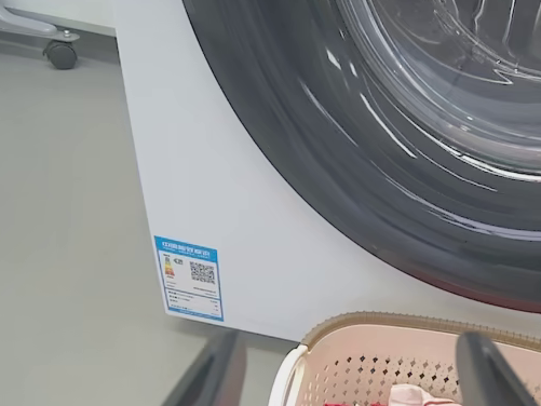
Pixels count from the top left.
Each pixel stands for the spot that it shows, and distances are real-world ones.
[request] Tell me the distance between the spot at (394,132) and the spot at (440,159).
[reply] 37 millimeters
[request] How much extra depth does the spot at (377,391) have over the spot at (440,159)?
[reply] 84 millimeters
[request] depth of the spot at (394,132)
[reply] 372 millimeters
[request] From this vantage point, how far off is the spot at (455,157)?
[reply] 365 millimeters
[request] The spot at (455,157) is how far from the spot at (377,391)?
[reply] 223 millimeters
